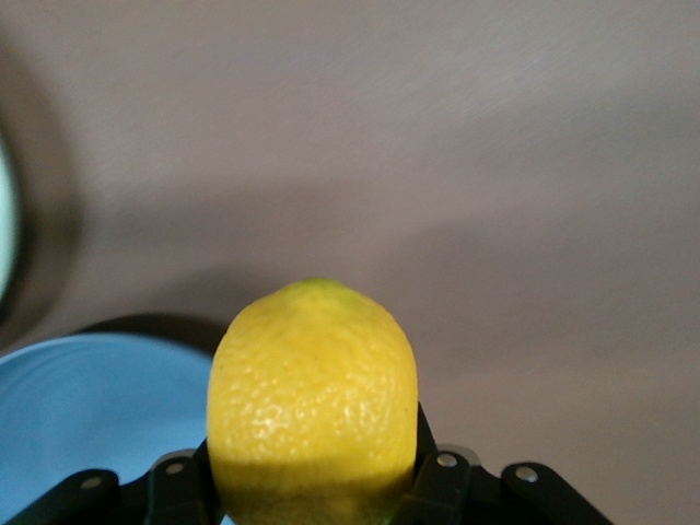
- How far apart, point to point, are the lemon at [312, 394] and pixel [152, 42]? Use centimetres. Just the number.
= 17.7
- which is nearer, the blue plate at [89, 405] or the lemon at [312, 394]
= lemon
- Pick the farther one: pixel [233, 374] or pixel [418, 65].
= pixel [418, 65]
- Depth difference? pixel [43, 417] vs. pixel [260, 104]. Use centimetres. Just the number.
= 3.0
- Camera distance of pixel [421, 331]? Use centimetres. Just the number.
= 23.3
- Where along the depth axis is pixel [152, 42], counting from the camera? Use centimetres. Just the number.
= 18.9
